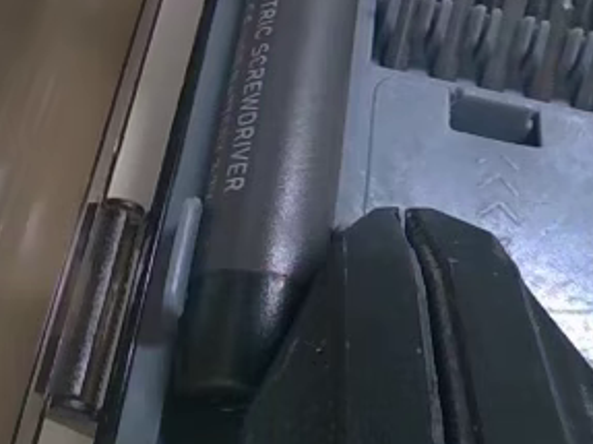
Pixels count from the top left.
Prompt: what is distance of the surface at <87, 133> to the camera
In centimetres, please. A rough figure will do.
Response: roughly 12 centimetres

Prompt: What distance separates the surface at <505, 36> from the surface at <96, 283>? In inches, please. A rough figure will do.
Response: roughly 3 inches

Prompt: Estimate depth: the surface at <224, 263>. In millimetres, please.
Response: roughly 89 millimetres

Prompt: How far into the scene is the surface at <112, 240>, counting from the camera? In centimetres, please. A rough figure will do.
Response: roughly 10 centimetres

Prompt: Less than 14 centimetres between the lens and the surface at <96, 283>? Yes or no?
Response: yes

